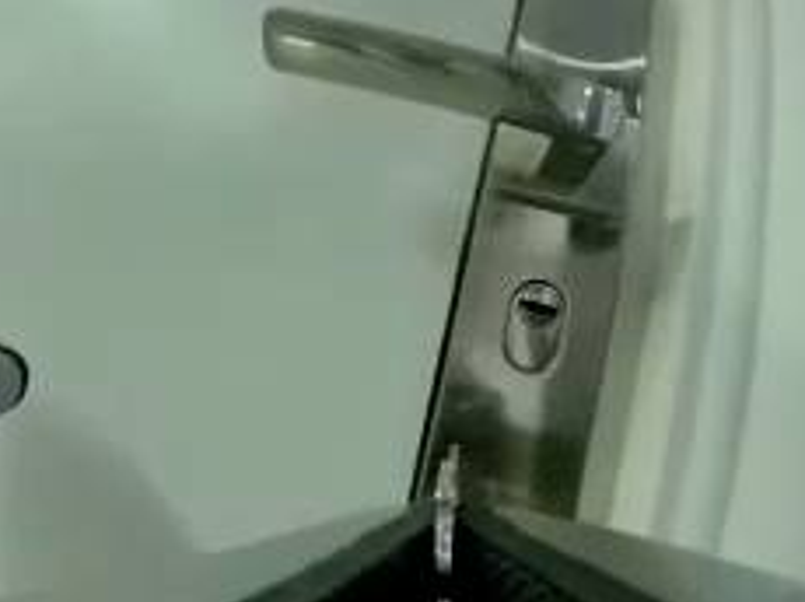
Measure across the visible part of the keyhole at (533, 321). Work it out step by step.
True span: about 3.7 cm
Endpoints: (533, 281), (533, 372)
Span in the image = 372 - 281 = 91 px
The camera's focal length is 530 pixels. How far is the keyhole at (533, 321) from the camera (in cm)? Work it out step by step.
Distance from the camera = focal length * true span / span in the image = 530 * 3.7 / 91 = 21.5 cm
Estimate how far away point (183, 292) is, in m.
0.227
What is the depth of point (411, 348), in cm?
22.3
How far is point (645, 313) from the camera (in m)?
0.215
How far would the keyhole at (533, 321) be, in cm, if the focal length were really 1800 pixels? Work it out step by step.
Distance from the camera = focal length * true span / span in the image = 1800 * 3.7 / 91 = 73.2 cm
